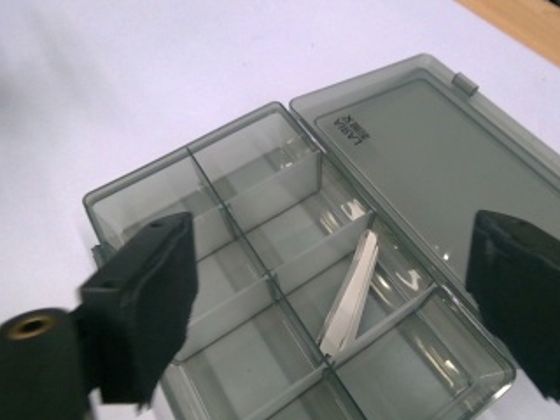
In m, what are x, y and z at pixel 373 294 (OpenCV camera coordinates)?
(0.054, 0.049, 0.216)

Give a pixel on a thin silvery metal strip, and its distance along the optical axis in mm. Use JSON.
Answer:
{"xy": [352, 293], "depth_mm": 207}

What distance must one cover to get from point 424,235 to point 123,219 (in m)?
0.187

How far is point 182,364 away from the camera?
0.206m

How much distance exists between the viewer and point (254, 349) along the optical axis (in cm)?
20.8

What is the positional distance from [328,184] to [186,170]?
90mm

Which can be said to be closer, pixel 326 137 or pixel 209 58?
pixel 326 137

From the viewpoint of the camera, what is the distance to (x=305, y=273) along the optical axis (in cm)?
21.2

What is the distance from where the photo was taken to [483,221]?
87 millimetres

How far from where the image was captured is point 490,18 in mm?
354

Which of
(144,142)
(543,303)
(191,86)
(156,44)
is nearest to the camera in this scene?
(543,303)

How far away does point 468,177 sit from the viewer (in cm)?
24.7

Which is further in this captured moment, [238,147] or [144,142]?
[144,142]

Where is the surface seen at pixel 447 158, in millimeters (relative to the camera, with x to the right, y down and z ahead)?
(115, -36, 256)

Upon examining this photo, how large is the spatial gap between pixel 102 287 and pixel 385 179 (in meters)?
0.210

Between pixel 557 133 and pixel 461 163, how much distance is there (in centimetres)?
8.1

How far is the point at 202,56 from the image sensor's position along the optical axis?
0.334 m

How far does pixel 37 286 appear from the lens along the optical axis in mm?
238
